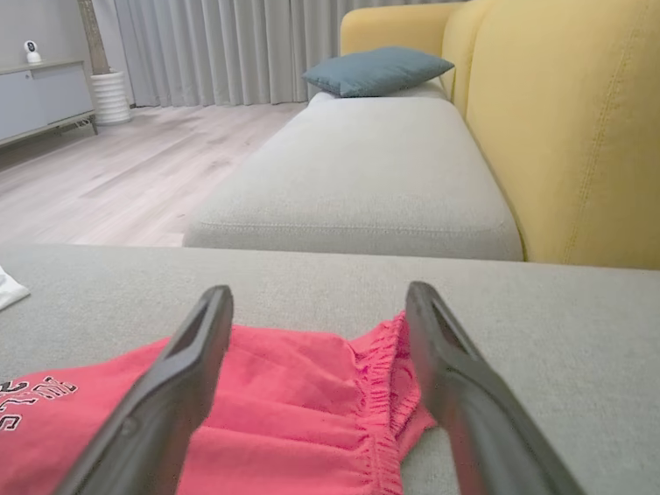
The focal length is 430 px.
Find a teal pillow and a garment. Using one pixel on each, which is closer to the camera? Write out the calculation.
Teal pillow: pixel (368, 73), depth ≈ 162.7 cm
Garment: pixel (318, 421), depth ≈ 22.4 cm
Comparison: 22.4 < 162.7
Closer: garment
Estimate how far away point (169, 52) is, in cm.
377.5
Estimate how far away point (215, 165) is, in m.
2.19
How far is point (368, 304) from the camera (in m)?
0.40
